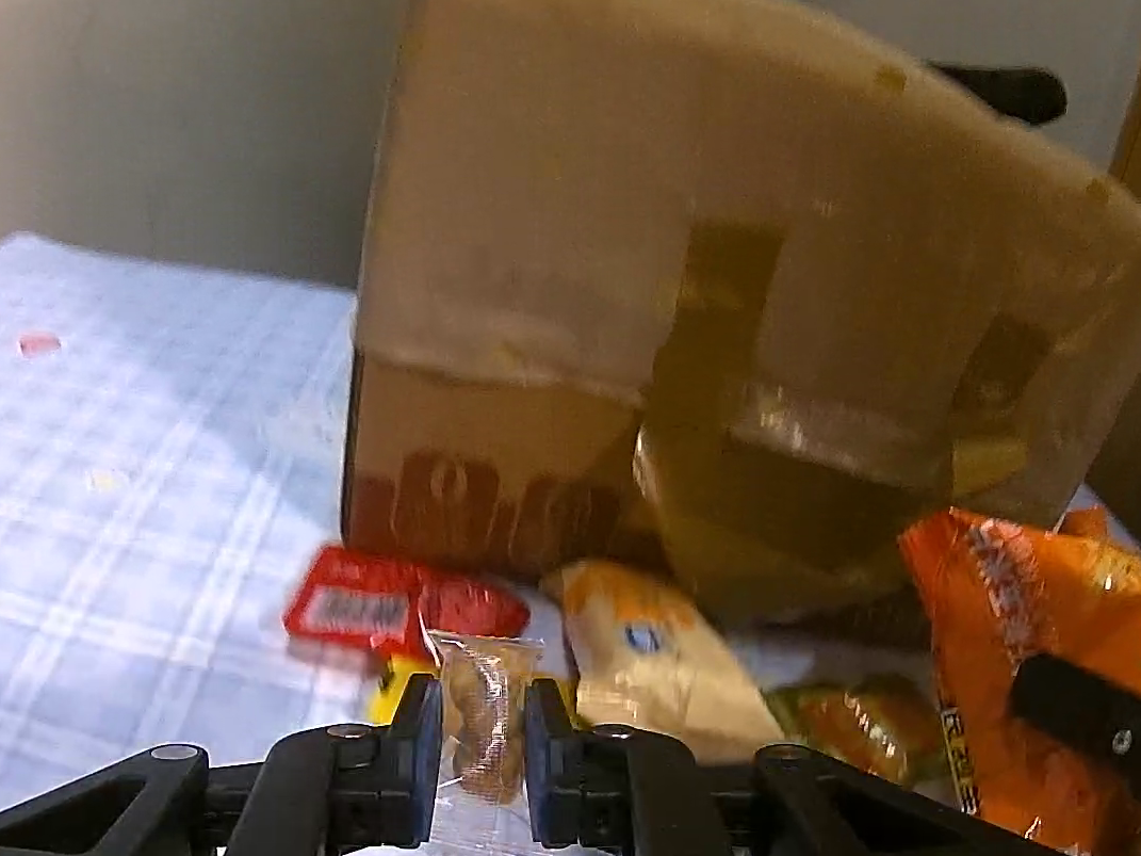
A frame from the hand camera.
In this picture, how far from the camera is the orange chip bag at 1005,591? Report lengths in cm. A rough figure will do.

16 centimetres

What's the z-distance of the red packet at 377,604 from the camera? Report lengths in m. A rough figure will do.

0.27 metres

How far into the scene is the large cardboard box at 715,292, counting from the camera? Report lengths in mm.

222 millimetres

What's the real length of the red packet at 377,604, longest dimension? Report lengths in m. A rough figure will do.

0.08 metres

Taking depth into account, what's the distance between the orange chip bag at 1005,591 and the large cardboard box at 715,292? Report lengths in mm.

117 millimetres

